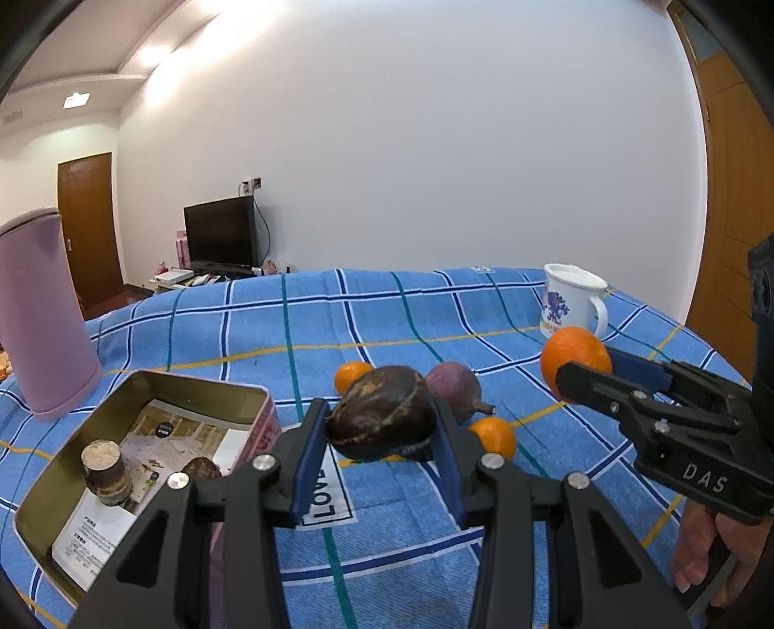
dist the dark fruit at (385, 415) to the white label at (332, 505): 110 mm
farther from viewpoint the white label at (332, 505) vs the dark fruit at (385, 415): the white label
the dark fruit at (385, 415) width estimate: 39 mm
